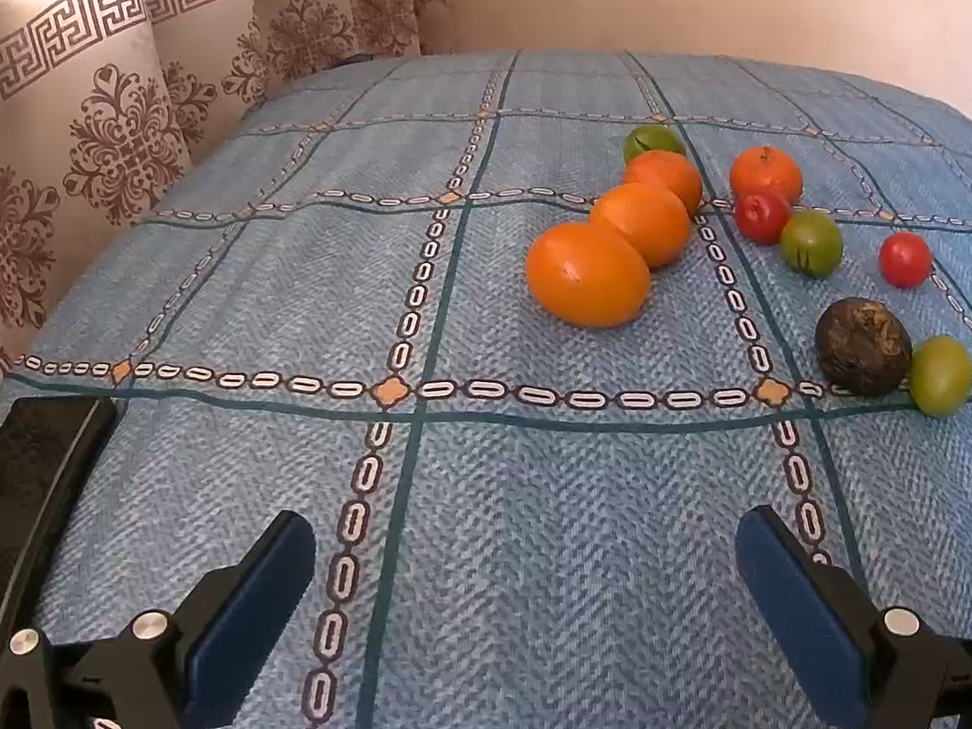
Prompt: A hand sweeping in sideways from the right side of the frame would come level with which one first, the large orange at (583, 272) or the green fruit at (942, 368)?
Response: The green fruit

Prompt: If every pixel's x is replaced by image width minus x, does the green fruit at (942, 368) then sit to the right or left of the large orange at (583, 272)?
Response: Left

